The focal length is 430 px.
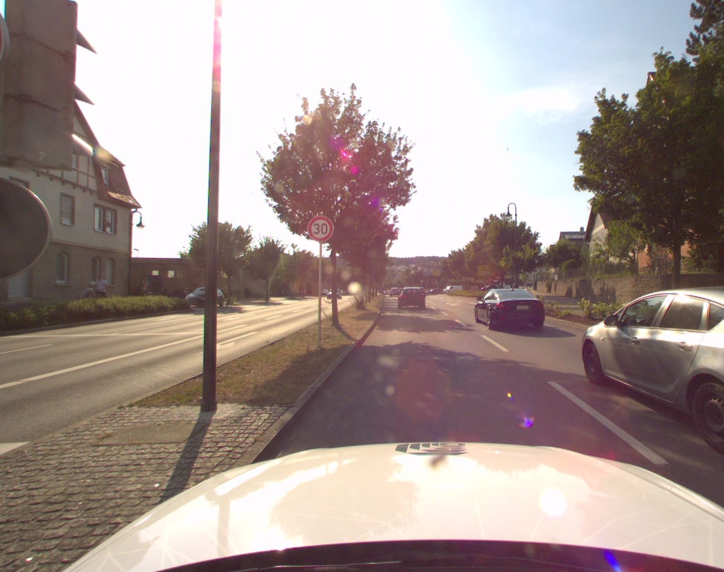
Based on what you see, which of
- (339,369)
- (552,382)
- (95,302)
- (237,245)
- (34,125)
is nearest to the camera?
(34,125)

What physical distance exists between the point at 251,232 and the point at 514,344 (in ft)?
109

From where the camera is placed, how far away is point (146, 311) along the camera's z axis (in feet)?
82.5

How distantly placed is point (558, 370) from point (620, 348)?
199cm

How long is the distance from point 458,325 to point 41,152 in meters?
14.5

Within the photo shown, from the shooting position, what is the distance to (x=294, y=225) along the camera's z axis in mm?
14617

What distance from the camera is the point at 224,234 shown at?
37.8 meters

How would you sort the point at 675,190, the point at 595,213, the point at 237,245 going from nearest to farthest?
the point at 675,190
the point at 595,213
the point at 237,245

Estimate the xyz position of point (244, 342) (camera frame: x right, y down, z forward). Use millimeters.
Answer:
(-3086, 1510, 12309)

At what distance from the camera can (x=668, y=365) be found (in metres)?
4.06

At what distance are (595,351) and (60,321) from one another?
2054cm

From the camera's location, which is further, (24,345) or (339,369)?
(24,345)

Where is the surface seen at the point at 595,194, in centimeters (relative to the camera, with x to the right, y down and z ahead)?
(704, -274, 1194)

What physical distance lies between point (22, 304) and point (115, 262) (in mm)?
7291

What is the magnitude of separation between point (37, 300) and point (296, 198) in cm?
1661

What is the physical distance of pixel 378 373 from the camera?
24.4 feet

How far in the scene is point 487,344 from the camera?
34.4 feet

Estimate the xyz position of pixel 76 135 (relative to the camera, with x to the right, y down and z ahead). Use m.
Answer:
(-1.87, -0.99, 3.17)

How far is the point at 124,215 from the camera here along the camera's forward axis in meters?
29.5

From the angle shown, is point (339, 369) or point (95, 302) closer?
point (339, 369)

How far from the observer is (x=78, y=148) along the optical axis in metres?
3.19

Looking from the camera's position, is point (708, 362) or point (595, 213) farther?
point (595, 213)

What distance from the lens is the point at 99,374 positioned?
27.1ft
